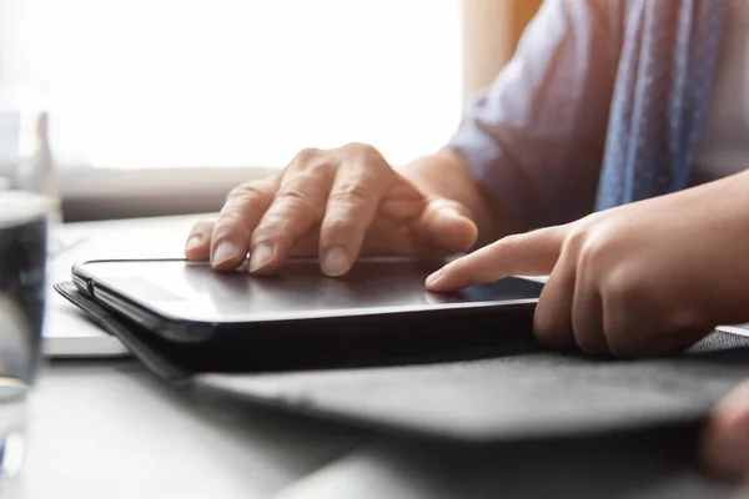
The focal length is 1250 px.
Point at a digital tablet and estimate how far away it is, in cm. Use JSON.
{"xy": [293, 298], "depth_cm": 55.7}
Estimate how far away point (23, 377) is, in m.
0.478
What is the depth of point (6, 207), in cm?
46.8
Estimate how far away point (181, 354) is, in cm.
48.5
